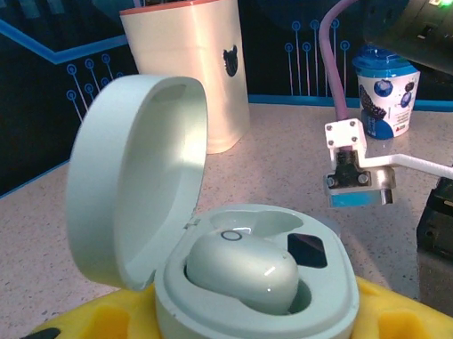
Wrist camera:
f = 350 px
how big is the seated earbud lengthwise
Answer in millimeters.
21 millimetres
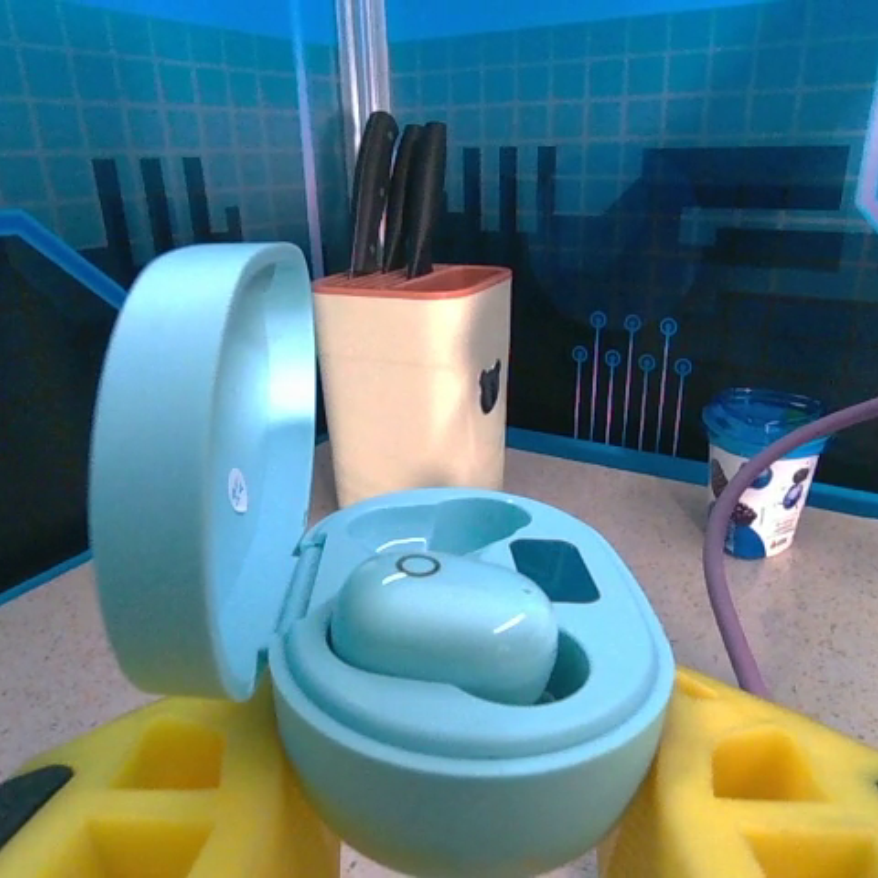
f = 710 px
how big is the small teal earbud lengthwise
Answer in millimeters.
20 millimetres
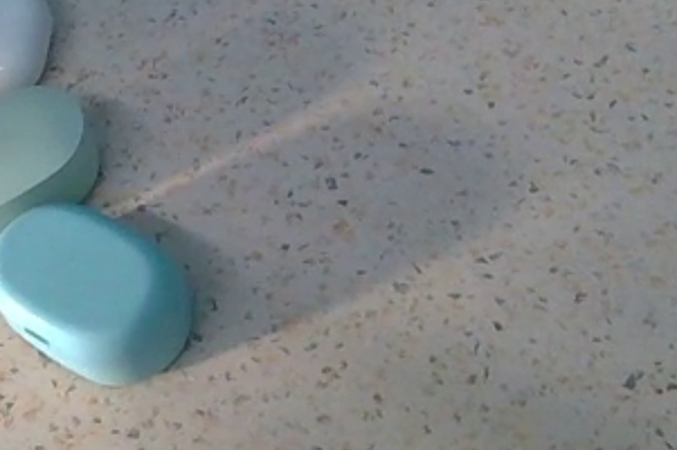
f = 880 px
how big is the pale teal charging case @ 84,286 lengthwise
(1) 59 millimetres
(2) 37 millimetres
1
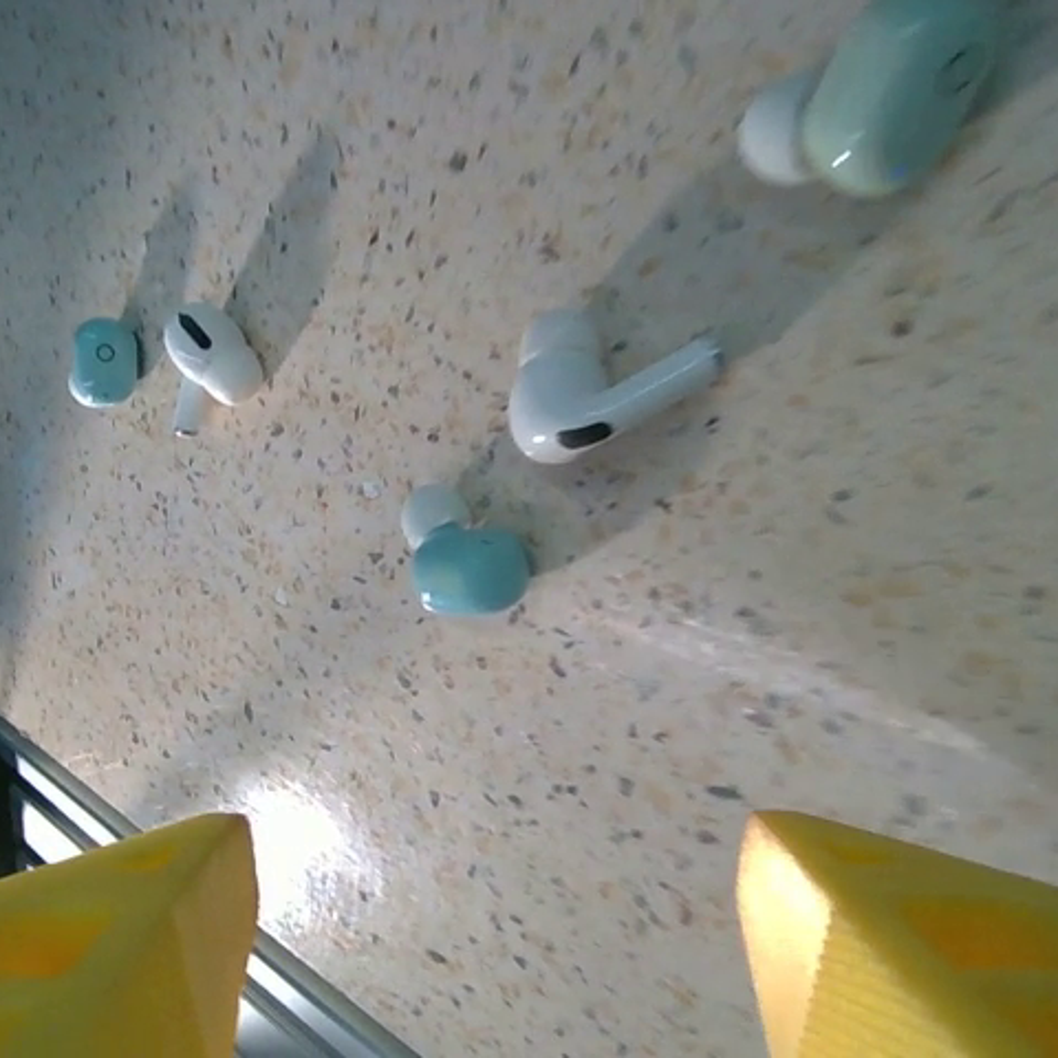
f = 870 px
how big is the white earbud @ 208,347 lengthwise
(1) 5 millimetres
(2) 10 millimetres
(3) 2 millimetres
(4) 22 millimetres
4
